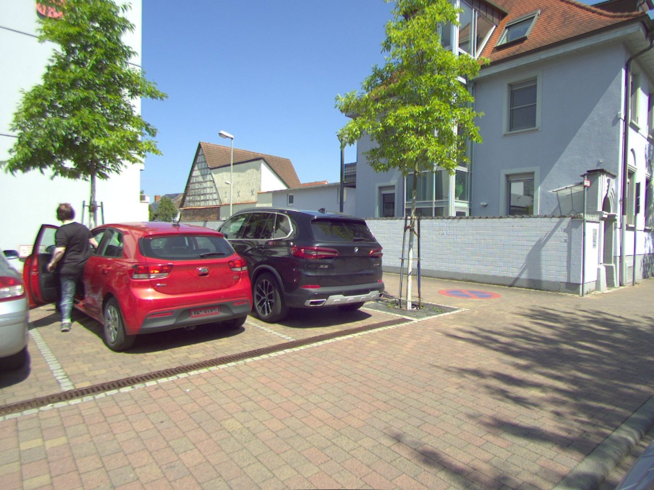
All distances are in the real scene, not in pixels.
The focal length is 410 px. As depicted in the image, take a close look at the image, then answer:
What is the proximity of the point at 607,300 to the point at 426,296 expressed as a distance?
406cm

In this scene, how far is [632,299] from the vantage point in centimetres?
923

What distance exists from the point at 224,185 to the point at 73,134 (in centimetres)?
3875

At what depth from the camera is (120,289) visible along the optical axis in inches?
183

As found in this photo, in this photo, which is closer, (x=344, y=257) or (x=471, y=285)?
(x=344, y=257)

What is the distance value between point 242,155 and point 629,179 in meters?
46.9

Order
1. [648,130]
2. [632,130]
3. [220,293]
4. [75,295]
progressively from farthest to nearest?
[648,130], [632,130], [75,295], [220,293]

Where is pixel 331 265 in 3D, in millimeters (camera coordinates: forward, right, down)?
(5920, 63, 287)

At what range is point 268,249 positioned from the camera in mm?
6462

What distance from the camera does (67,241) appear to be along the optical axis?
5.52m

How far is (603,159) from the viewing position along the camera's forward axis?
1190 cm

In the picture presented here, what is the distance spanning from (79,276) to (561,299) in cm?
928

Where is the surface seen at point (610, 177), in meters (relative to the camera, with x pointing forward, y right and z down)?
(11.15, 7.99, -1.82)

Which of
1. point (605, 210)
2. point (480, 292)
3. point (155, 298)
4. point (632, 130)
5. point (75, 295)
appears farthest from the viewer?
point (632, 130)

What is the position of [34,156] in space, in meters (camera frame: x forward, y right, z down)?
(8.18, -5.76, -1.69)

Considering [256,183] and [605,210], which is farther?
[256,183]

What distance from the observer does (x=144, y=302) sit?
4.54 m

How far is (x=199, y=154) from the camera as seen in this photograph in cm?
5001

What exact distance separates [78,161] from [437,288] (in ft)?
28.3

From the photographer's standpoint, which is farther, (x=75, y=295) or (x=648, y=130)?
(x=648, y=130)

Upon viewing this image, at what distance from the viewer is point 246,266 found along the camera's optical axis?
18.6 feet

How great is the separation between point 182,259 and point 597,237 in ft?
34.8

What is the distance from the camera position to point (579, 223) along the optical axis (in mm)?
10023
